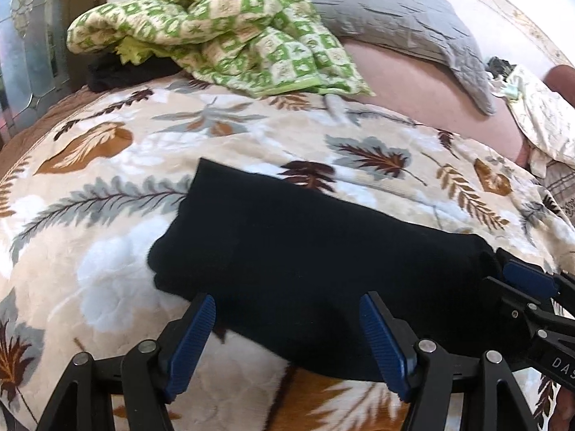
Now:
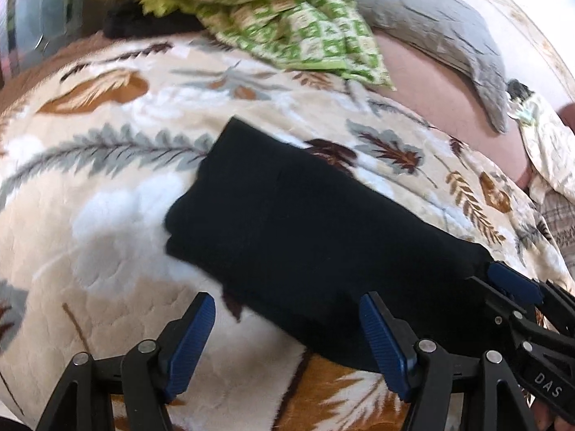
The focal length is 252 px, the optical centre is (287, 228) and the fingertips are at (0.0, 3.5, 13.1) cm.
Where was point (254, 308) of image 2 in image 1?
[236, 331]
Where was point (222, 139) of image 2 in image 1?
[196, 179]
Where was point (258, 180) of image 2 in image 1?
[228, 214]
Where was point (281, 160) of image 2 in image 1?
[251, 191]
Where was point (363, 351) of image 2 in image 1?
[352, 359]
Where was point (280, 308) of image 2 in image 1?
[261, 329]
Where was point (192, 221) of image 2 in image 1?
[171, 259]
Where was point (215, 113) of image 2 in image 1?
[194, 154]
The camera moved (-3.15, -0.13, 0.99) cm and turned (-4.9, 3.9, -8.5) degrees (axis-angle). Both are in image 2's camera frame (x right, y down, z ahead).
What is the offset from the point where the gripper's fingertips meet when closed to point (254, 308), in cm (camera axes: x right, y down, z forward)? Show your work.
Same point in image 1: (236, 331)
Lens distortion: too large to triangulate
Depth by eye ≈ 14.2 cm
Right of the camera ≈ -1.9 cm
Down from the camera ≈ 4.7 cm
From the fingertips = (right, down, depth) - fingertips = (-1.9, 4.7, 14.2) - (0.0, 3.5, 13.1) = (-1.9, 1.2, 1.1) cm
If I closed now, would that point be between the fingertips? maybe
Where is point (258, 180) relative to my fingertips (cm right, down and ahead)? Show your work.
Same point in image 1: (228, 214)
Lens distortion: small
Corrected for the turn = (228, 214) rotated by (4.9, -3.9, 8.5) degrees = (213, 182)
Disparity in x = 213 - 258 = -45 px
Pixels from centre = 213 - 287 = -74 px
Depth = (focal length · move right - pixels from centre · move ahead) / disparity = (252 · (-3.15) - (-74) · 0.99) / (-45) = (-793.8 - (-73.26)) / (-45) = -720.54 / (-45) = 16.0 cm
Right of the camera = (x - centre x) · depth / focal length = (258 - 287) · 16.0 / 252 = -1.8 cm
Down from the camera = (y - centre y) · depth / focal length = (180 - 228) · 16.0 / 252 = -3.0 cm
From the fingertips = (right, down, depth) - fingertips = (-1.8, -3.0, 16.0) - (0.0, 3.5, 13.1) = (-1.8, -6.5, 2.9) cm
If I closed now, would that point be between the fingertips? no
